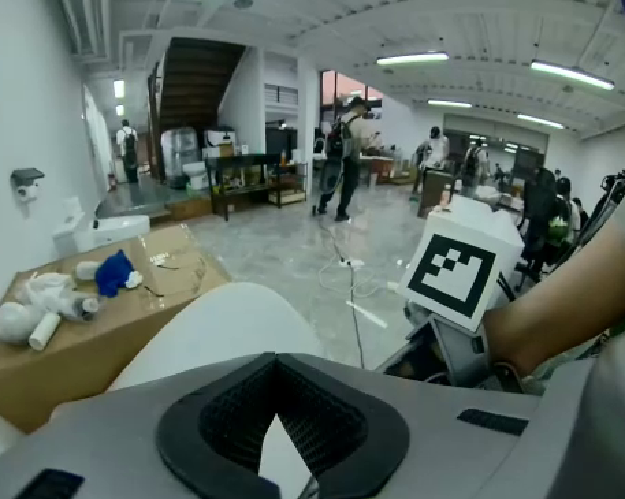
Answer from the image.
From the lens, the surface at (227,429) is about 5.9cm away.
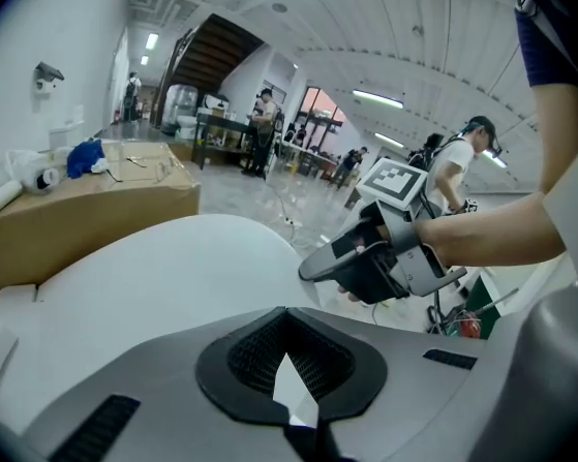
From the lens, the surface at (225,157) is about 281.9cm away.
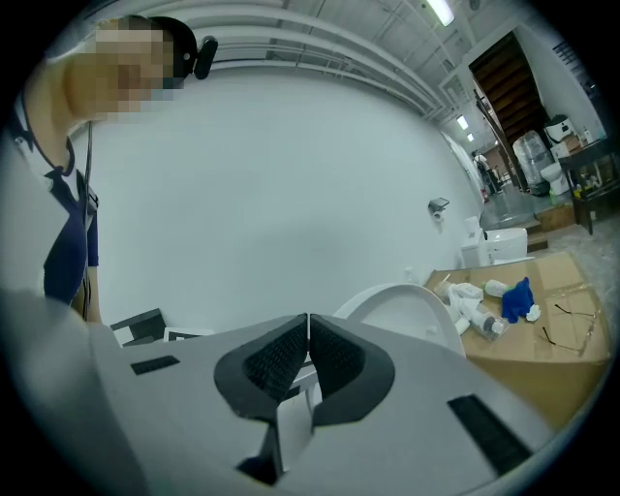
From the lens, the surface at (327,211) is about 60.0cm away.
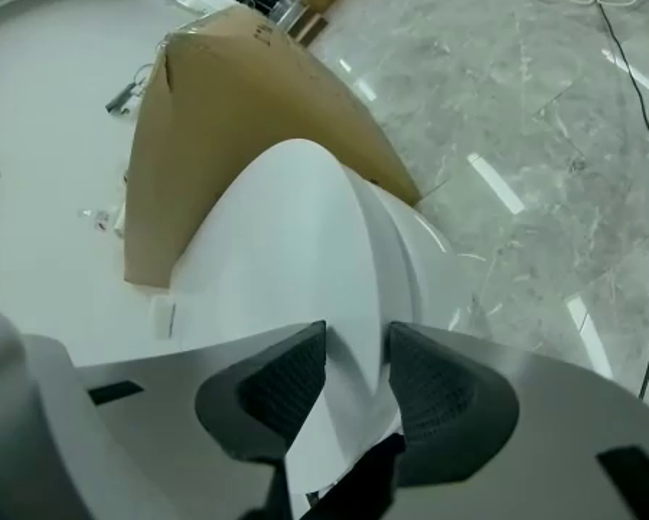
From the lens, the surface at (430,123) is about 55.8cm away.
